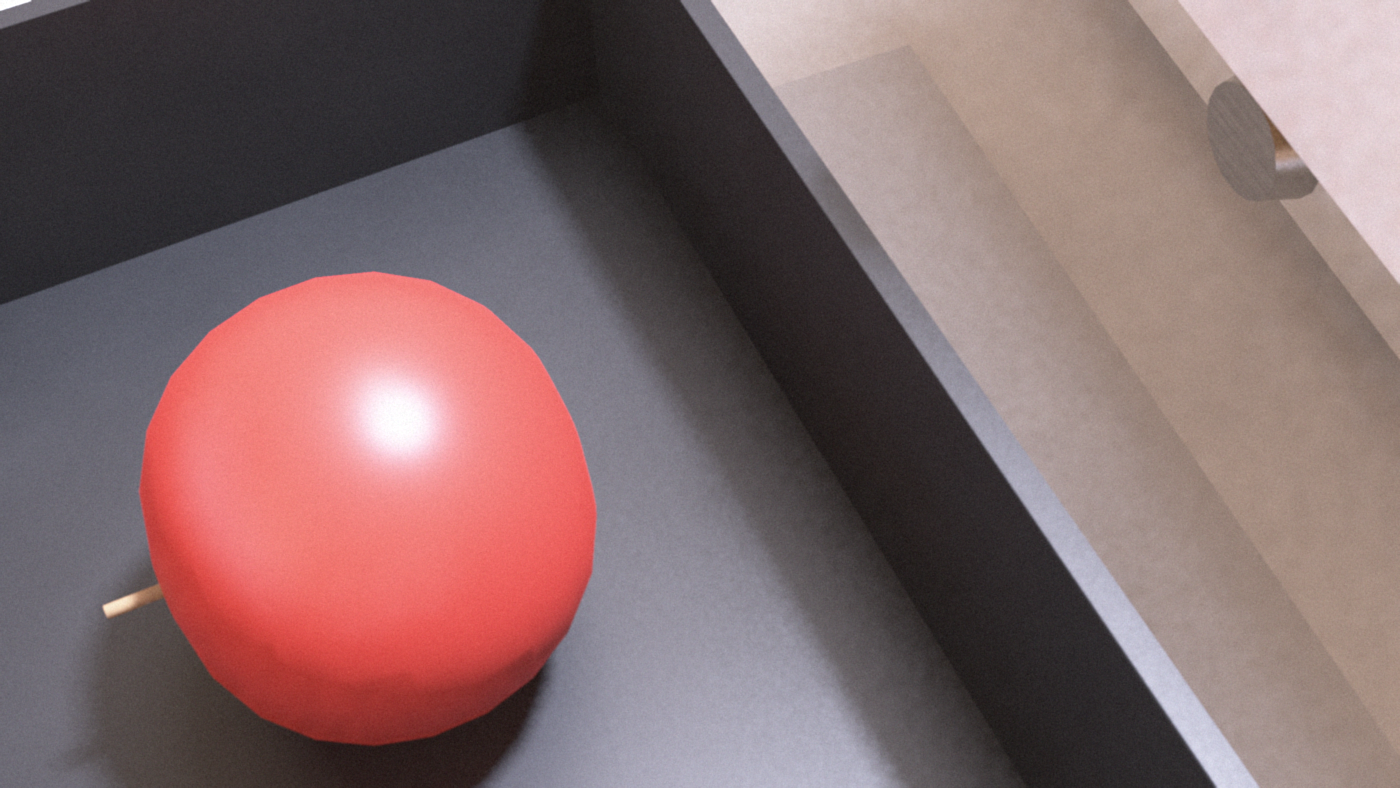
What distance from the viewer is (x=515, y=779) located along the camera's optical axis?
34.2 cm

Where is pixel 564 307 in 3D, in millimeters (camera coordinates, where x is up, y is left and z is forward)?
(19, 30, 407)

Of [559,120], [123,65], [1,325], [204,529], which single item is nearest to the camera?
[204,529]

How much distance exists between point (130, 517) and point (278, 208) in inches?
3.33

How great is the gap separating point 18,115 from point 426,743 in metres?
0.15

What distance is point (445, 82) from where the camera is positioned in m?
0.42

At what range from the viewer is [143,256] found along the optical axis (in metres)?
0.42

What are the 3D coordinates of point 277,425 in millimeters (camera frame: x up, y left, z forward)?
(-5, 66, 292)

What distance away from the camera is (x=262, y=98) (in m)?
0.40

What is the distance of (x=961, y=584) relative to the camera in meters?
0.33

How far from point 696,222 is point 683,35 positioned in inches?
2.08

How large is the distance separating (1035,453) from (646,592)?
0.282 feet

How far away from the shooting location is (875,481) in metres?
0.35

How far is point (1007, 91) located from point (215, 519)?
23.3 centimetres

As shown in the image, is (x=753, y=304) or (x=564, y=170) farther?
(x=564, y=170)

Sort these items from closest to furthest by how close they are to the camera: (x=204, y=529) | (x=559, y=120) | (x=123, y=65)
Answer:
(x=204, y=529), (x=123, y=65), (x=559, y=120)

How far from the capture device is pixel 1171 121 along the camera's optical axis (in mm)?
438

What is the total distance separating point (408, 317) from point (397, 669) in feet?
0.19

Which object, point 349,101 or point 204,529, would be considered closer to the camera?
point 204,529

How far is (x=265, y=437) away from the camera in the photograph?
0.957ft

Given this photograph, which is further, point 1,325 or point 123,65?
point 1,325

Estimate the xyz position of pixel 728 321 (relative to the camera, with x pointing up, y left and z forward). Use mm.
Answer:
(16, -6, 403)

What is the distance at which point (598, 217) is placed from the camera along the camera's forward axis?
42.1 centimetres
